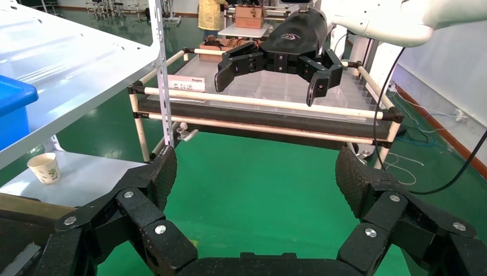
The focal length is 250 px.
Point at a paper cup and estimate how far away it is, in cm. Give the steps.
Pixel: (43, 163)
Edge pixels: (39, 154), (47, 183)
Apparent size = √((47 - 39)² + (183 - 154)²) = 30 px
Physical size ≈ 9.5 cm
Depth = focal length × physical size / apparent size = 250 × 9.5 / 30 = 79.2 cm
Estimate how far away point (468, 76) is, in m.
2.017
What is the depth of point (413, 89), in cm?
270.9
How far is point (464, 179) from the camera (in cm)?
185.0
